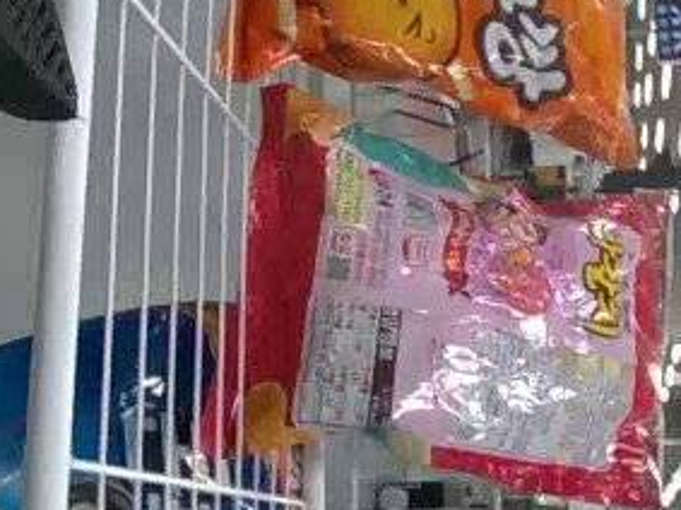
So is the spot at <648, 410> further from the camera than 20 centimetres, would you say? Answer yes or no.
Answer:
yes
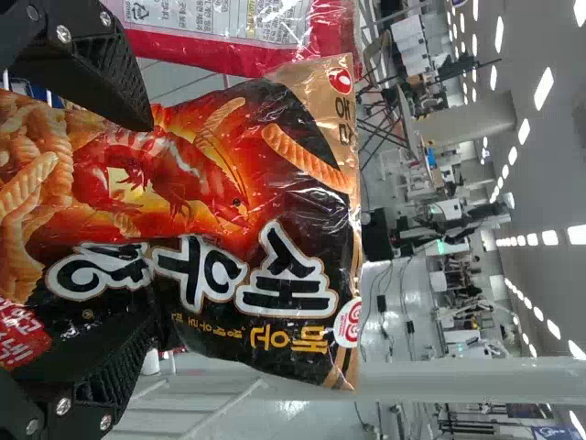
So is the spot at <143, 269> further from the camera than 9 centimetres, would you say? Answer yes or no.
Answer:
yes
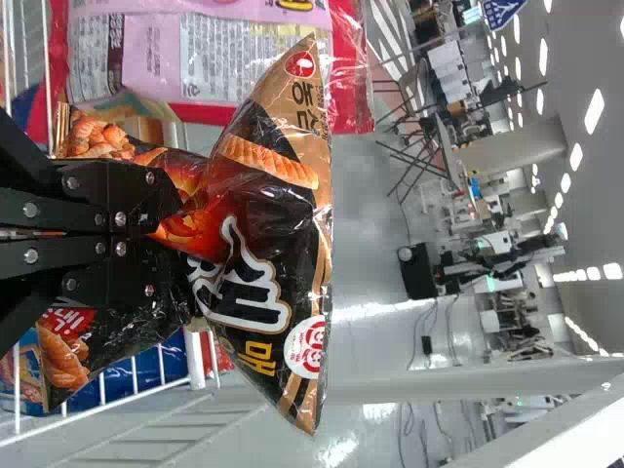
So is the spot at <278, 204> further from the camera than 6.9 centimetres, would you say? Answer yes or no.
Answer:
yes
